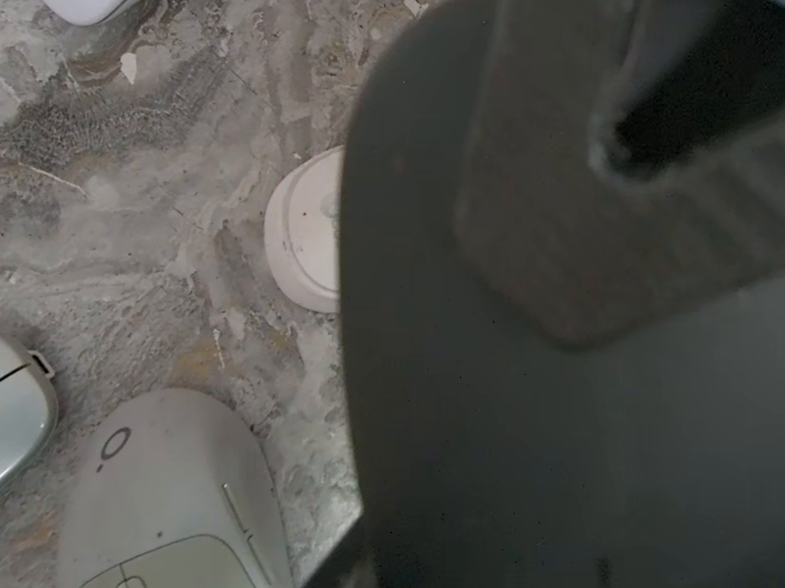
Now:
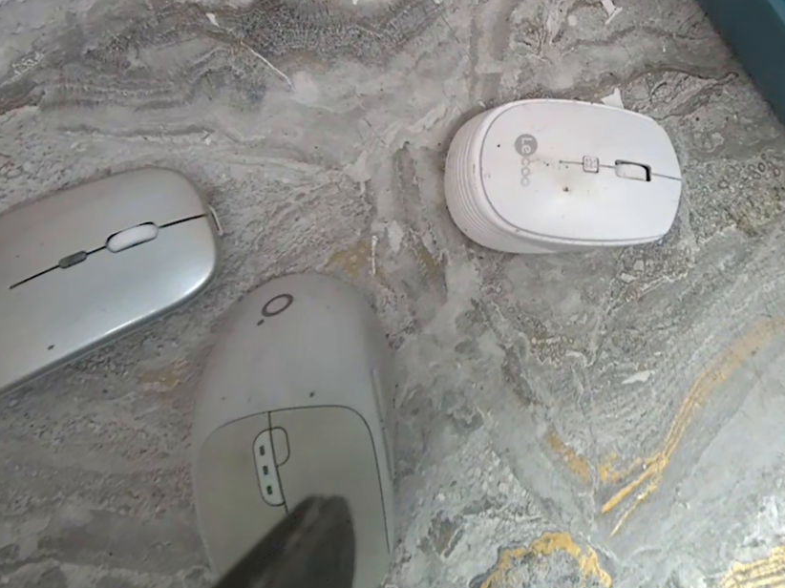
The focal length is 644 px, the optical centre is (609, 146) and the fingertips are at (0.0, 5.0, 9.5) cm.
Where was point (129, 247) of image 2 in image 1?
out of view
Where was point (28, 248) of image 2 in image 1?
out of view
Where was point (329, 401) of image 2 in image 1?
[178, 536]
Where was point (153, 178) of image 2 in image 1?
out of view
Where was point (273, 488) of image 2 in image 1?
out of view
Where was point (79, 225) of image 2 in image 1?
out of view
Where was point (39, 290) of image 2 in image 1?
out of view
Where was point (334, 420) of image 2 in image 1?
[188, 551]
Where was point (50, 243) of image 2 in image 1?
out of view
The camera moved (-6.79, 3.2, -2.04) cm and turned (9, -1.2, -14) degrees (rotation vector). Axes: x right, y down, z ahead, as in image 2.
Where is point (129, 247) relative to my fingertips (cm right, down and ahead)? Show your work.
In image 1: out of view, so can't triangulate
Depth ≈ 23.3 cm
Right of the camera ≈ -17.4 cm
Down from the camera ≈ 3.4 cm
From the fingertips = (right, down, depth) - fingertips = (-17.4, 3.4, 23.3) - (0.0, 5.0, 9.5) = (-17.4, -1.6, 13.8) cm
Between the fingers? no
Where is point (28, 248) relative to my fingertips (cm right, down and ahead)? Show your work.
In image 1: out of view, so can't triangulate
Depth ≈ 22.8 cm
Right of the camera ≈ -20.7 cm
Down from the camera ≈ 3.4 cm
From the fingertips = (right, down, depth) - fingertips = (-20.7, 3.4, 22.8) - (0.0, 5.0, 9.5) = (-20.7, -1.6, 13.3) cm
Between the fingers? no
